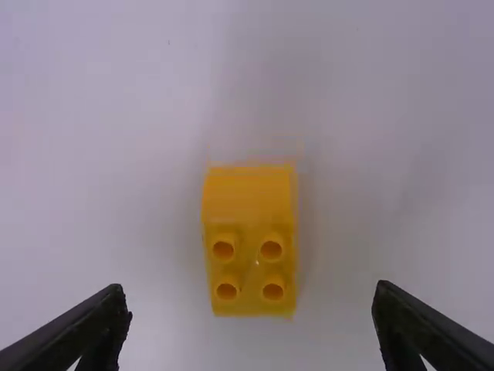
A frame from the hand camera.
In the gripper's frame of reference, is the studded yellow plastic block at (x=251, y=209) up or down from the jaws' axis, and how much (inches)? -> 1.0in up
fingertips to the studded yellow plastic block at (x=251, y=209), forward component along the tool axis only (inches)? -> approximately 0.6in
